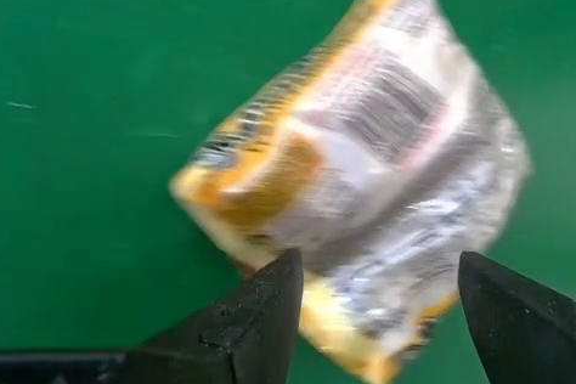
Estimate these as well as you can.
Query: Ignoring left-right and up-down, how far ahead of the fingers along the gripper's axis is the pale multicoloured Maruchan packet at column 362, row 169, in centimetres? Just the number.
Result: 2.3
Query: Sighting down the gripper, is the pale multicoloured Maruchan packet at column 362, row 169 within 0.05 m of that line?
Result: yes
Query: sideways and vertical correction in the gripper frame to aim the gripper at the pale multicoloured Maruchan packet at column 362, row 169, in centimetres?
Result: 0.5 left, 2.2 up
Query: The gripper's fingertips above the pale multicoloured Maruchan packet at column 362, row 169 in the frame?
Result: no
